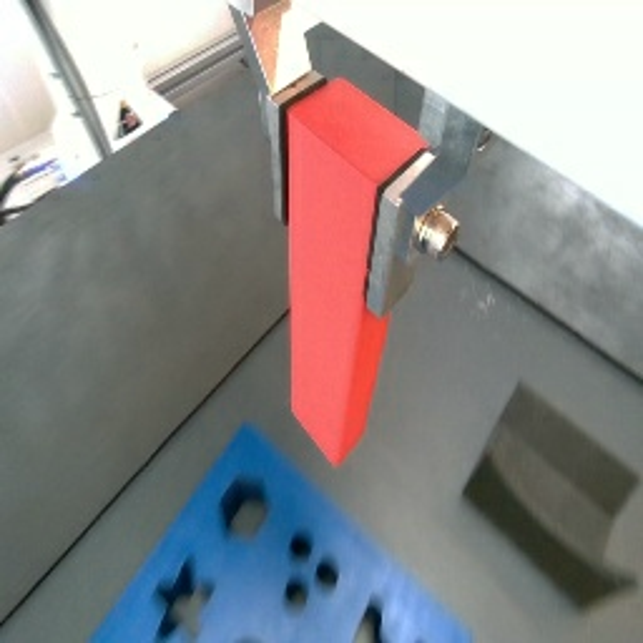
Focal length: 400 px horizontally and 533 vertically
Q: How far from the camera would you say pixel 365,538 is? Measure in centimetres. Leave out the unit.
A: 32.2
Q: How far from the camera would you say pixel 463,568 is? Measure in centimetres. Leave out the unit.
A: 35.9
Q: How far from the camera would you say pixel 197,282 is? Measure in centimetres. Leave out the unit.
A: 42.5
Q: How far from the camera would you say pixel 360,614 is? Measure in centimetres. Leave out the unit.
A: 29.6
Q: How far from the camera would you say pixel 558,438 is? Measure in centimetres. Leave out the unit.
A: 39.2
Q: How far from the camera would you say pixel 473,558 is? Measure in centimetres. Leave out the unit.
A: 36.2
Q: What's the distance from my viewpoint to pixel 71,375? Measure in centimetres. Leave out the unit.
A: 35.8
